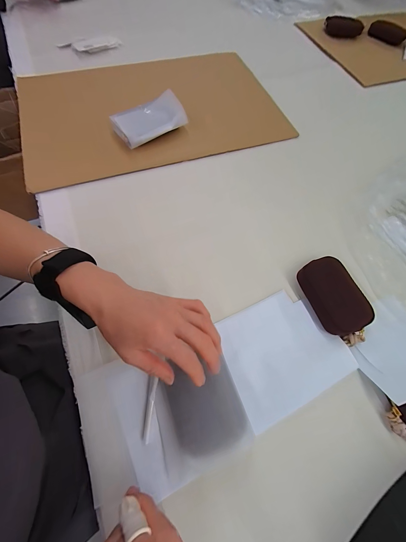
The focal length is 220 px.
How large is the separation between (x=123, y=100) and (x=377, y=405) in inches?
35.20

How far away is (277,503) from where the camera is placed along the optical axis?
10.97 inches

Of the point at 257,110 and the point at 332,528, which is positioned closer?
the point at 332,528

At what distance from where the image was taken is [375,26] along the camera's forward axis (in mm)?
696

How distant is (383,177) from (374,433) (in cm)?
42.4

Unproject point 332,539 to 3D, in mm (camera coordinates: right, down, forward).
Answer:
(143, 297, 245)

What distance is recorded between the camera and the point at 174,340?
0.21m

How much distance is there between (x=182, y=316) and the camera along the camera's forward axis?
0.23 m

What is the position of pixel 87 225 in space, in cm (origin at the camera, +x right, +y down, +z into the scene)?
(-20.7, -8.1, 39.7)

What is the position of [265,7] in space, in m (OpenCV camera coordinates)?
(0.203, -0.857, 0.723)

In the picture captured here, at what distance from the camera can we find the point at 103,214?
40.8 cm

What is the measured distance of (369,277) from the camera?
380 millimetres

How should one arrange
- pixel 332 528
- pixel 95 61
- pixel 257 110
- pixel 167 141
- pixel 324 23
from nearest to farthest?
pixel 332 528 → pixel 167 141 → pixel 257 110 → pixel 95 61 → pixel 324 23

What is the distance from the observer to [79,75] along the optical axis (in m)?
0.56

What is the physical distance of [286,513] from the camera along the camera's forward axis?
0.888 feet

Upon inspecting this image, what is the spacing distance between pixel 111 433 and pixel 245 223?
0.38m

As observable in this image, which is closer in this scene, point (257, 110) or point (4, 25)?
point (257, 110)

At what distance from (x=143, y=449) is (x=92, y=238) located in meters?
0.32

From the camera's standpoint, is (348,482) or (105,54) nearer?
(348,482)

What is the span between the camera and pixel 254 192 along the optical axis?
0.45 metres

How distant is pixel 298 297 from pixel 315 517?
0.26m

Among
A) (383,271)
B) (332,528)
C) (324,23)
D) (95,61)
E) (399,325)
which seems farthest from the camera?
(324,23)

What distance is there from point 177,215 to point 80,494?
1.478ft
